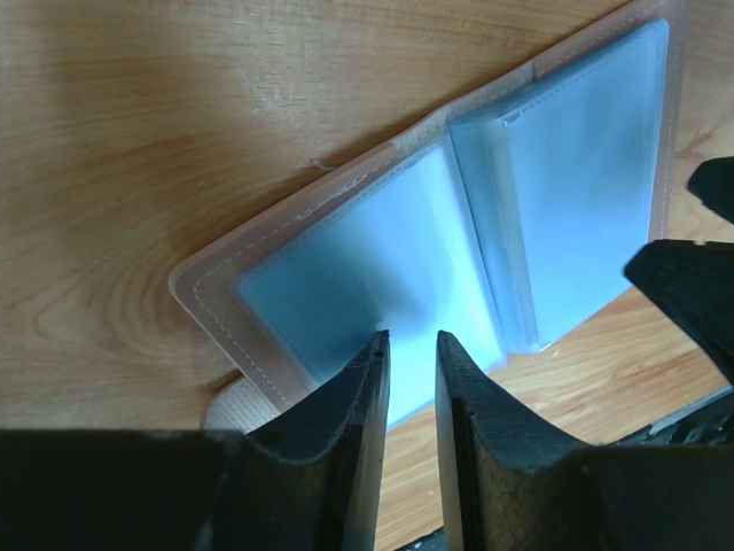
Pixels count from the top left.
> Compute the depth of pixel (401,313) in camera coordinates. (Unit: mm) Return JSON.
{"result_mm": 143}
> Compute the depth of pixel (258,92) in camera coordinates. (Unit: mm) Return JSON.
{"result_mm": 101}
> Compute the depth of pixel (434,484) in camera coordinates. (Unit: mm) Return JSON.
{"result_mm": 224}
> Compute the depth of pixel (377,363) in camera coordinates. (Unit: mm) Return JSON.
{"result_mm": 113}
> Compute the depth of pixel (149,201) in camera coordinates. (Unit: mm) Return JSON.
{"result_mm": 103}
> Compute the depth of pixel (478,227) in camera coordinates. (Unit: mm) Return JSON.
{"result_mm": 140}
